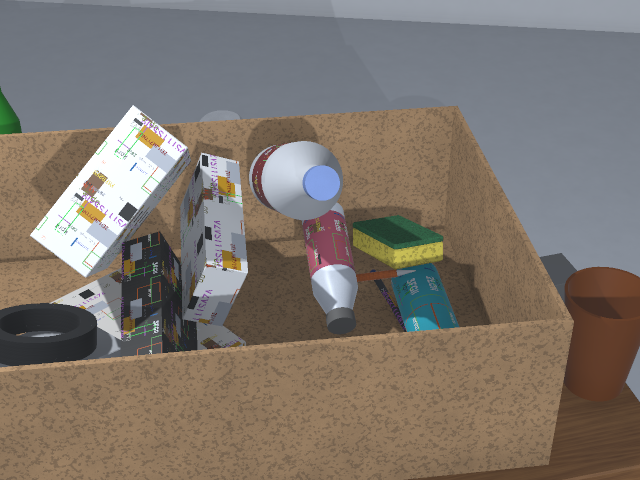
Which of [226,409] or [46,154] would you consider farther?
[46,154]

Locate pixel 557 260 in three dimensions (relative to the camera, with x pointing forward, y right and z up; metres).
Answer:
(1.126, 0.262, -0.023)

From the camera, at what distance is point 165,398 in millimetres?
839

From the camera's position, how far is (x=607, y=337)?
3.143ft

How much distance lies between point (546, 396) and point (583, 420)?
0.12m

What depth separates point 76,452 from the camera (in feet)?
2.82

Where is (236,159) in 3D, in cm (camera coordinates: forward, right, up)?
(117.3, -9.6, 9.3)

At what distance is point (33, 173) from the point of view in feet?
3.77

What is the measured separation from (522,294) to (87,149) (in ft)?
1.67

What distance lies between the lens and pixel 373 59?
3.65m

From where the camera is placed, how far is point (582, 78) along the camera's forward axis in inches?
138.34

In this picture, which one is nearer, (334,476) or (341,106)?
(334,476)

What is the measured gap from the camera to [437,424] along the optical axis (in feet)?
2.95

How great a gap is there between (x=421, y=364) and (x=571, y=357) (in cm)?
21.9

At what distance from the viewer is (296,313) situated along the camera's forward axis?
1129 millimetres

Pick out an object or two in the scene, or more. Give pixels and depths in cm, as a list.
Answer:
- sponge [398,241]: 108.5 cm
- bottle [297,179]: 91.5 cm

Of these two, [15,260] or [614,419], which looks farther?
[15,260]

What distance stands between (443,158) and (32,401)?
1.927ft
